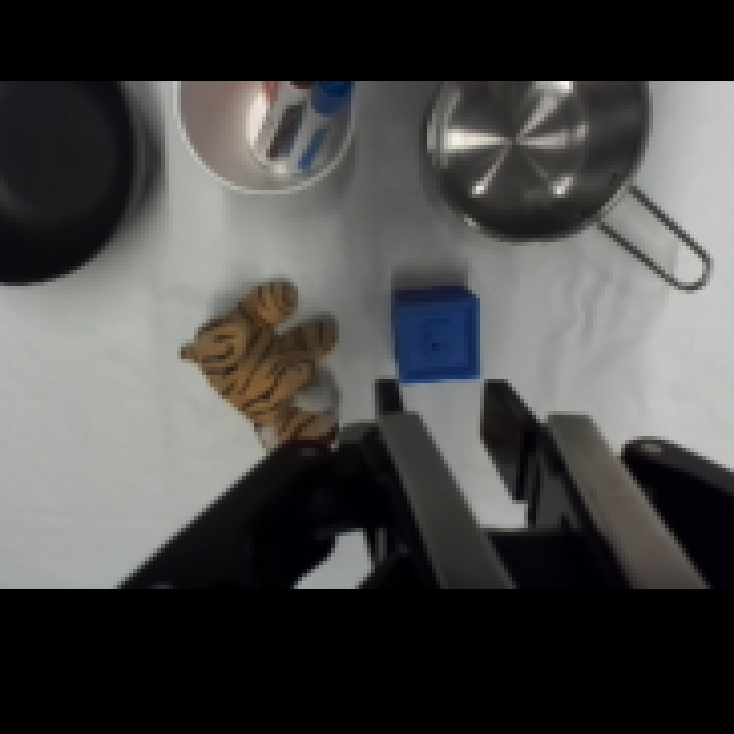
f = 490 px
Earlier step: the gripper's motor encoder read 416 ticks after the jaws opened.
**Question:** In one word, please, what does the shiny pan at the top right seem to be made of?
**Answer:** Metal

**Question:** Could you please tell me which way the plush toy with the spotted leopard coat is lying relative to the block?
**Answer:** The plush toy actually has stripes rather than spots, and it lies to the left of the block.

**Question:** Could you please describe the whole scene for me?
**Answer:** A gripper reaches in from the bottom over a surface covered with white cloth, where a striped plush toy and a blue block lie. Along the top are a dark round pan or bowl, a pale container holding what look like markers, and a shiny metal pan with a handle.

**Question:** Tell me how far into the scene the black bowl at (6, 175) sits, measured from the camera. Roughly is fine. Write numbers in words.
**Answer:** Three hundred forty-seven millimetres.

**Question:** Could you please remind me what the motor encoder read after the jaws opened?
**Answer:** The motor encoder read 416 ticks after the jaws opened.

